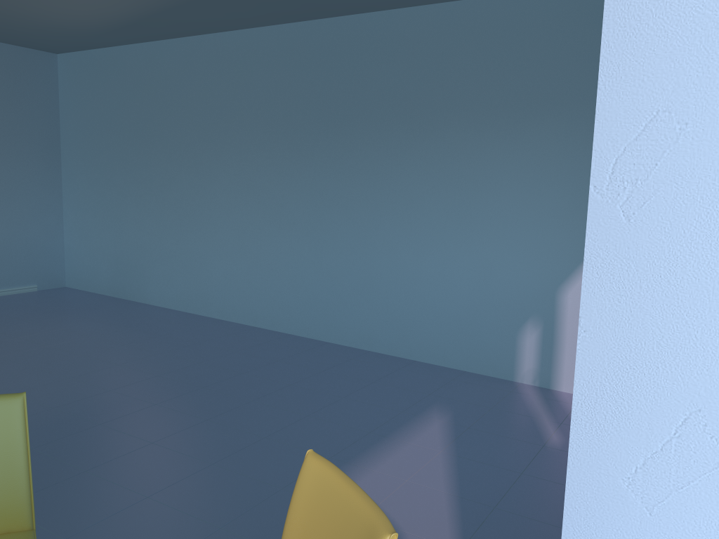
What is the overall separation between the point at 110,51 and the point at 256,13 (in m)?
2.19

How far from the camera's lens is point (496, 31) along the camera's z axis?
4.11 meters

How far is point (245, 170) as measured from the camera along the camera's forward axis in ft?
17.1

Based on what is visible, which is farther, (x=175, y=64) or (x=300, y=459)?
(x=175, y=64)

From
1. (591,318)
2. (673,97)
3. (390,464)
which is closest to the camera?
(673,97)

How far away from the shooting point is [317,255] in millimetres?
4862

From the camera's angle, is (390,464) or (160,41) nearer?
(390,464)

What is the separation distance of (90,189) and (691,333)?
672 cm

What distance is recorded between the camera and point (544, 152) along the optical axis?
155 inches

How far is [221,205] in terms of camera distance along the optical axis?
5411 mm

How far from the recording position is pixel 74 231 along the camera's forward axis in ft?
22.1

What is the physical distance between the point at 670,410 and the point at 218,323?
502 cm

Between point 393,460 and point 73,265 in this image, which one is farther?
point 73,265

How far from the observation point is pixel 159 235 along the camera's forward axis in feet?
19.4

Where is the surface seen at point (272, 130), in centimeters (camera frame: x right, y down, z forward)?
(-71, -113, 506)

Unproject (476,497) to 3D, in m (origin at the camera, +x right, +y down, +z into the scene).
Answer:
(0.47, 0.92, 2.52)

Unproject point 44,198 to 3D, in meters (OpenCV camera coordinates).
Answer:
(-3.35, -0.76, 6.63)

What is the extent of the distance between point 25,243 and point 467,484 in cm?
565

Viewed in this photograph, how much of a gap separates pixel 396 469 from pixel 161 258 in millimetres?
3926

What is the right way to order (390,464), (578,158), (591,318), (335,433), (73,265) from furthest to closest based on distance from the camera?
(73,265) → (578,158) → (335,433) → (390,464) → (591,318)

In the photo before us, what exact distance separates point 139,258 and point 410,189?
310cm

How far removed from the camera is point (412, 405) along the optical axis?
3547mm

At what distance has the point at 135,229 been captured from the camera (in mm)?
6130
